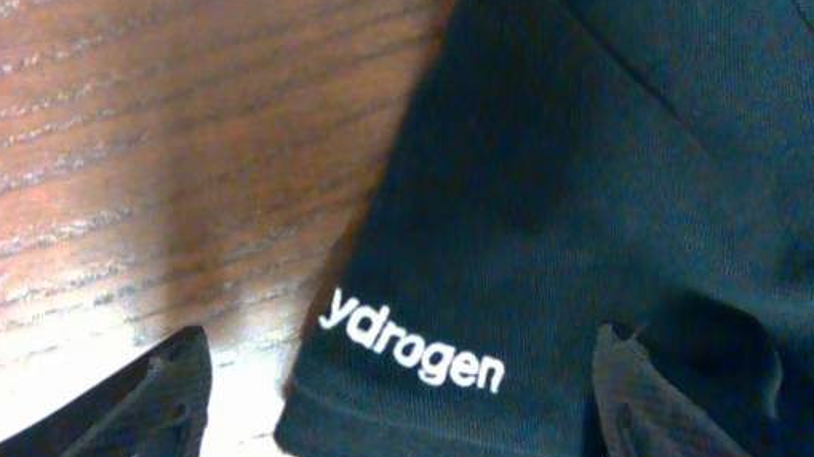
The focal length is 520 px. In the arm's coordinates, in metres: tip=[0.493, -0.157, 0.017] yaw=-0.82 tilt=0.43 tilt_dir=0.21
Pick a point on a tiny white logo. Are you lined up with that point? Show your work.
Tiny white logo: pixel (469, 369)
Going straight down, the gripper lands at: (381, 337)
Error right in the picture ≈ 0.020 m
Error up in the picture ≈ -0.009 m
Picture right, in the arm's axes = (cos(yaw), sin(yaw)) = (cos(-0.82), sin(-0.82)) = (0.682, -0.731)
Picture up, in the arm's axes = (-sin(yaw), cos(yaw)) = (0.731, 0.682)
Move = error right × picture right + error up × picture up = 0.020 × (0.682, -0.731) + (-0.009) × (0.731, 0.682) = (0.007, -0.021) m
New position = tip + move = (0.493, -0.157) + (0.007, -0.021) = (0.500, -0.178) m
Length of the move = √(0.007² + (-0.021)²) = 0.022 m
Lined up (within 0.02 m)? 0.022 ≥ 0.02, so no
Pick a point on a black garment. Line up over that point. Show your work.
Black garment: pixel (650, 181)
Going straight down, the gripper lands at: (381, 337)
Error right in the picture ≈ 0.067 m
Error up in the picture ≈ 0.032 m
Picture right, in the arm's axes = (cos(yaw), sin(yaw)) = (cos(-0.82), sin(-0.82)) = (0.682, -0.731)
Picture up, in the arm's axes = (-sin(yaw), cos(yaw)) = (0.731, 0.682)
Move = error right × picture right + error up × picture up = 0.067 × (0.682, -0.731) + 0.032 × (0.731, 0.682) = (0.069, -0.027) m
New position = tip + move = (0.493, -0.157) + (0.069, -0.027) = (0.562, -0.184) m
Length of the move = √(0.069² + (-0.027)²) = 0.074 m
Lined up before moving (within 0.02 m)? 0.074 ≥ 0.02, so no
